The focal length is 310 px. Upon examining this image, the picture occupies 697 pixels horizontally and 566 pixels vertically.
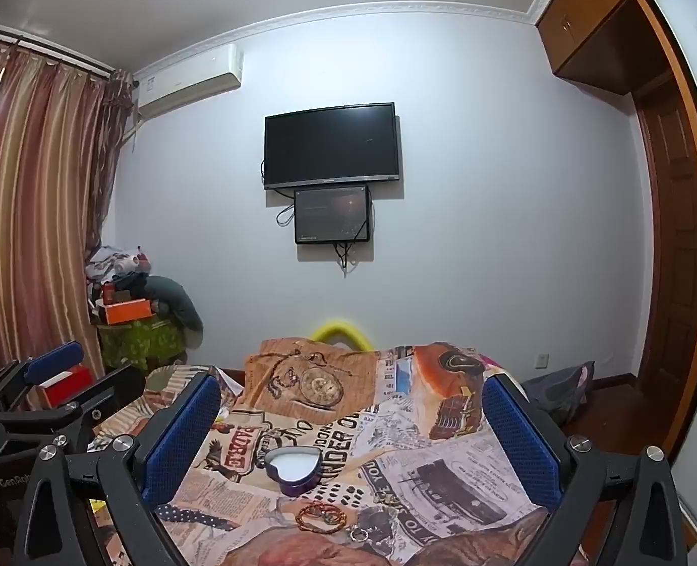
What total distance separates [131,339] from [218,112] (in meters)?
1.487

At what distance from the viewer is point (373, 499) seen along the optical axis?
0.357 meters

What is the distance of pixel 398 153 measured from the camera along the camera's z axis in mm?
1532

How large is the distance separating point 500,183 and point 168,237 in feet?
6.764

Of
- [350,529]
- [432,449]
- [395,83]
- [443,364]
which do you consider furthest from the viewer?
[395,83]

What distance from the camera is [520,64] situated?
1353 mm

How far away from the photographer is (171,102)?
1.659 metres

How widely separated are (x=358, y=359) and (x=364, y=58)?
166.1cm

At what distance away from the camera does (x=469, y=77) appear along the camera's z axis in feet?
4.689

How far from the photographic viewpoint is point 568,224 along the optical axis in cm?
144.9

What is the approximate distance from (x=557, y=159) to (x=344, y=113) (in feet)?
4.102

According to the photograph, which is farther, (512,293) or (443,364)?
(512,293)

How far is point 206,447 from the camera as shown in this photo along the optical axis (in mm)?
500

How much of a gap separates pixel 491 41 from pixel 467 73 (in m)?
0.358

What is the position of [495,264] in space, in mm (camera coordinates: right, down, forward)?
(791, -104, 1549)

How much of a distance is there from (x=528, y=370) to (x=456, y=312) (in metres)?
0.614

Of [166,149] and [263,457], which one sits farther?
[166,149]

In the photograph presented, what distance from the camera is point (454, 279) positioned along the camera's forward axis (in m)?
1.594

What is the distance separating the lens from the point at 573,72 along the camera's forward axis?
1206 millimetres

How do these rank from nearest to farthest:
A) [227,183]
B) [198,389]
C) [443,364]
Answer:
[198,389]
[443,364]
[227,183]

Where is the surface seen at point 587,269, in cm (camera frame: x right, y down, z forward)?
(142.6, -8.8, 145.7)

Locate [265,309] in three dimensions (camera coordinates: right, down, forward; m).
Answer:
(-0.483, 0.151, 1.769)
